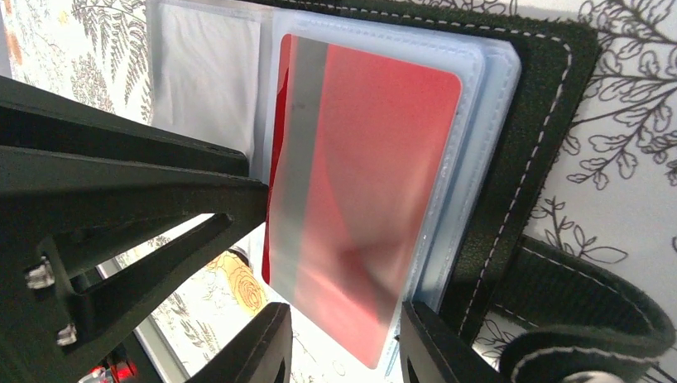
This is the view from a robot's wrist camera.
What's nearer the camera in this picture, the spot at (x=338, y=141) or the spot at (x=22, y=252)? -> The spot at (x=22, y=252)
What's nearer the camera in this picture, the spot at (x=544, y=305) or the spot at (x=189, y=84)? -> The spot at (x=544, y=305)
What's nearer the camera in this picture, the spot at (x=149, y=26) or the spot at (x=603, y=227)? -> The spot at (x=603, y=227)
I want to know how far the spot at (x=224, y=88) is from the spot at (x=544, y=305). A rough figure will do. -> 116 mm
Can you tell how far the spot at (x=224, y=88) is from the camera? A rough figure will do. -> 125 mm
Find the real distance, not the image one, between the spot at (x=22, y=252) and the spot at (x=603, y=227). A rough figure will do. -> 113 mm
